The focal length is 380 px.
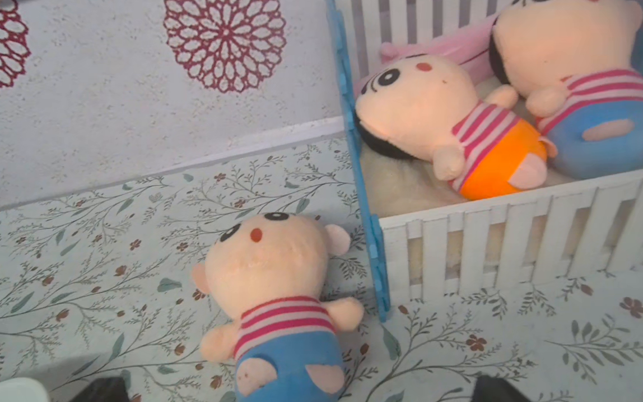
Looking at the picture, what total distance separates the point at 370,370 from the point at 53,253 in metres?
0.464

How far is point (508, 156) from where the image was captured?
0.315 meters

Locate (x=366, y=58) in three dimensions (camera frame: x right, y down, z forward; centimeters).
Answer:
(5.6, -17.1, 48.1)

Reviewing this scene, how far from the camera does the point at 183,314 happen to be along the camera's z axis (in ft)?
1.312

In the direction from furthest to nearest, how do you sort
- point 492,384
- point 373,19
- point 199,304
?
point 373,19
point 199,304
point 492,384

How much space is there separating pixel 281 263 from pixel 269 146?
322 mm

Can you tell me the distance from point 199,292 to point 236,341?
137 mm

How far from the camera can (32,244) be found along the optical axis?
1.752 feet

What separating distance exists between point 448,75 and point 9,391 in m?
0.442

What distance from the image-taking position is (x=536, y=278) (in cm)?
34.5

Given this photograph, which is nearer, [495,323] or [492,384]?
[492,384]

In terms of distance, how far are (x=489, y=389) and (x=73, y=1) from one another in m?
0.611

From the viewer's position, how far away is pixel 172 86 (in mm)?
558

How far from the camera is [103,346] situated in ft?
1.278

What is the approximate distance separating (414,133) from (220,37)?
0.334m

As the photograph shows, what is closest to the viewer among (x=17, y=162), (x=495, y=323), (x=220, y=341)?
(x=220, y=341)

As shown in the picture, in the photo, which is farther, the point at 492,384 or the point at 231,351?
the point at 231,351

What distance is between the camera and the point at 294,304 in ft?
0.990

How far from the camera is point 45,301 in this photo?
450 mm

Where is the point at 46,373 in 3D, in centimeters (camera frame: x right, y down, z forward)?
(-28.7, 16.7, 37.8)

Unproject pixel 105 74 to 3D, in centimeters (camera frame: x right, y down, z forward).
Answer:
(-32.7, -17.8, 54.0)

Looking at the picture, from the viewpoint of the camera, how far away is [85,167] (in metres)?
0.628

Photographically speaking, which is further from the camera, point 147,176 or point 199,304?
point 147,176
